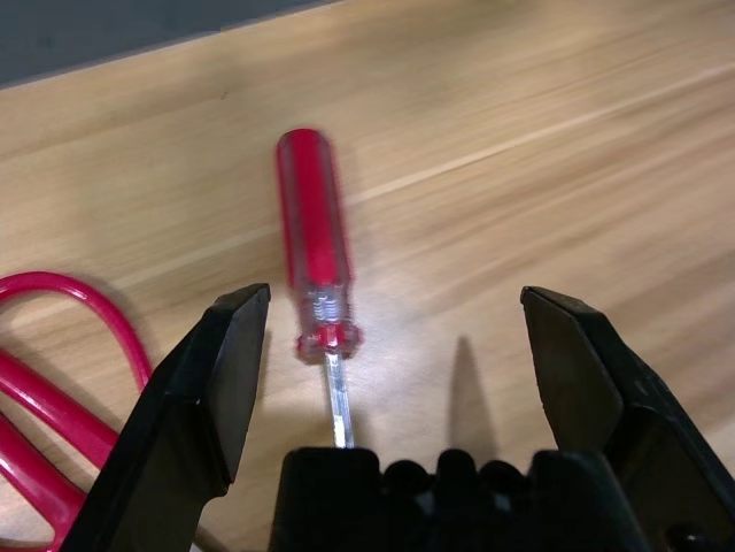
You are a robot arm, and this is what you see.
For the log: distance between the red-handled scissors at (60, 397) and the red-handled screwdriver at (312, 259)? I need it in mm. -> 97 millimetres
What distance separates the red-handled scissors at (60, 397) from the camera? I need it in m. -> 0.152 metres
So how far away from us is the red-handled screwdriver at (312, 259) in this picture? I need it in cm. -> 15.7 centimetres
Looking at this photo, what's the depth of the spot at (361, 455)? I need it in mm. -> 62 millimetres
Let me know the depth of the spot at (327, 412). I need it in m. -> 0.161 metres
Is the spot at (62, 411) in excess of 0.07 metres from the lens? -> yes
